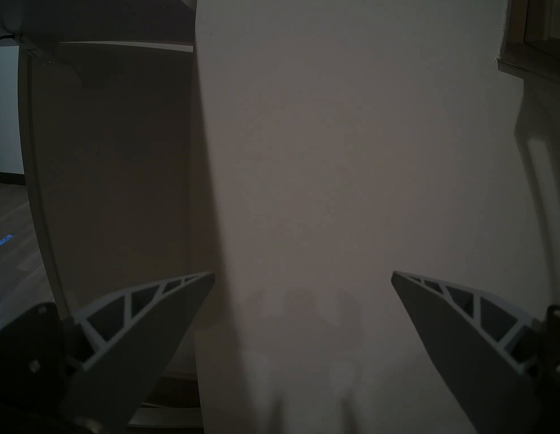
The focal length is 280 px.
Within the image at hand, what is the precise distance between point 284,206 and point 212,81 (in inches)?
4.92

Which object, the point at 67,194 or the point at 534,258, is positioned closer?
the point at 534,258

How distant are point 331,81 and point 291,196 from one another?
107 mm

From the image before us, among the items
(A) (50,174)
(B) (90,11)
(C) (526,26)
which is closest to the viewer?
(C) (526,26)

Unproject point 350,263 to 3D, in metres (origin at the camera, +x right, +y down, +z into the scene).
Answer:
(0.070, 0.047, 0.271)

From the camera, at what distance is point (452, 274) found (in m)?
0.28

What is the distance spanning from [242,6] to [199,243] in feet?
0.69

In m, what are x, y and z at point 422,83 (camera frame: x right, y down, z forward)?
(0.127, -0.119, 0.221)

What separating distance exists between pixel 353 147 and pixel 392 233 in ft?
0.31

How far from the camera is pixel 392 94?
0.22m

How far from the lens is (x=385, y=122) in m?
0.23

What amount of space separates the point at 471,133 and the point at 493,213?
93 mm

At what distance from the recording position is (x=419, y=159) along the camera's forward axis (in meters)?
0.24

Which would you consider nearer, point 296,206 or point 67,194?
point 296,206

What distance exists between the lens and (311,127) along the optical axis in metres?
0.23

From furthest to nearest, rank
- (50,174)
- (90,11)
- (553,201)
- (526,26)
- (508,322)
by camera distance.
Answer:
1. (50,174)
2. (553,201)
3. (90,11)
4. (526,26)
5. (508,322)

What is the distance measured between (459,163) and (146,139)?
0.41 meters

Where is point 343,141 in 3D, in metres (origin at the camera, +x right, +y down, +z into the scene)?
(0.056, -0.067, 0.236)

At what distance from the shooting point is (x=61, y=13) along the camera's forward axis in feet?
0.70

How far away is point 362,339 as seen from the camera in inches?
11.75

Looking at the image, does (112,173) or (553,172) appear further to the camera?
(112,173)

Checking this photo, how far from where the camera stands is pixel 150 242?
0.45 m

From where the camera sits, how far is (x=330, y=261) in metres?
0.27
